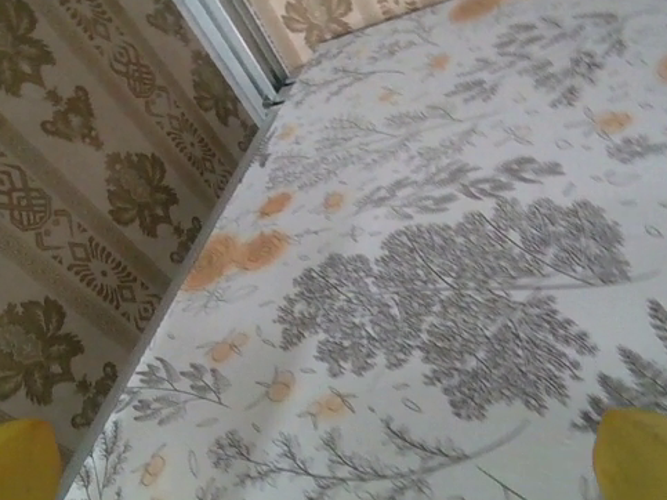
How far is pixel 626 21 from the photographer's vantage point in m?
0.300

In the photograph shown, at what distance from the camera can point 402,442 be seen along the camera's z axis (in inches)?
7.69

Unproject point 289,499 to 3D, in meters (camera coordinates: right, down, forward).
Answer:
(-0.017, 0.093, 0.200)

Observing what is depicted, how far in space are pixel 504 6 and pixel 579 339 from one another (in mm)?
273

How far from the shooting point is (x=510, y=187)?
0.840ft

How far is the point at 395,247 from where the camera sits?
10.40 inches

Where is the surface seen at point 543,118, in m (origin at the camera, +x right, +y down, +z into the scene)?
(0.108, -0.068, 0.278)

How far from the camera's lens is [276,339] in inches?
10.22

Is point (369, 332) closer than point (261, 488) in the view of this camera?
No

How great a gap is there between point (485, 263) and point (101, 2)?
1.126ft

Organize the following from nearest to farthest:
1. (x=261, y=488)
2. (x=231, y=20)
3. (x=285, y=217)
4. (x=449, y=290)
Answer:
(x=261, y=488) < (x=449, y=290) < (x=285, y=217) < (x=231, y=20)

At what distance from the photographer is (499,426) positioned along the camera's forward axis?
0.603ft

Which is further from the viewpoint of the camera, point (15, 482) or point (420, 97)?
point (420, 97)

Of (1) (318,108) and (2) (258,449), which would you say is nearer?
(2) (258,449)

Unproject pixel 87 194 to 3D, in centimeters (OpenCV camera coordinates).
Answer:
(-17.2, -3.9, 37.0)

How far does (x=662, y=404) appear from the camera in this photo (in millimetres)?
166

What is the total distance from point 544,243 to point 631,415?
14.8 centimetres

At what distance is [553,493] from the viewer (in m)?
0.163

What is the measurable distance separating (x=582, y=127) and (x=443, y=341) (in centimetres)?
12.9

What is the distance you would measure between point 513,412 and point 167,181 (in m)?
0.336

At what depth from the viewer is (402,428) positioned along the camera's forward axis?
0.652 ft

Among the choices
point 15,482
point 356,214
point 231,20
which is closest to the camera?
point 15,482

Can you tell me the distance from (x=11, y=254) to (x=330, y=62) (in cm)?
28.1
